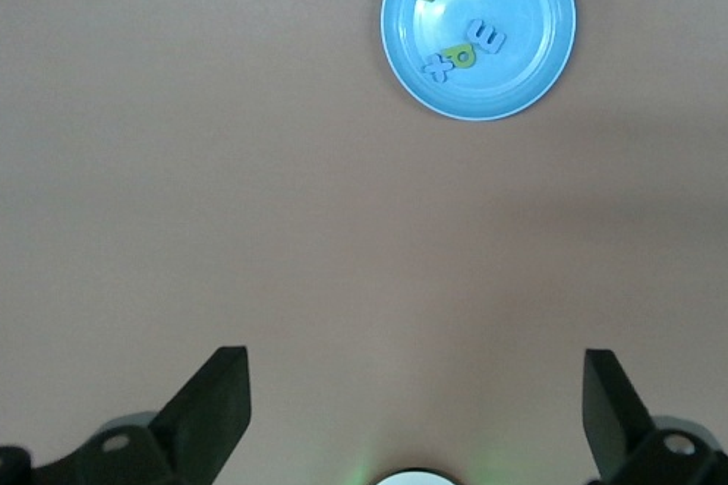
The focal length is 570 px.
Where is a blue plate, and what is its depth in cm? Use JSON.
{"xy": [478, 6], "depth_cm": 59.7}
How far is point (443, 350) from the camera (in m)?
0.690
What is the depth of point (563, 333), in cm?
68.3
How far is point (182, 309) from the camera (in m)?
0.683
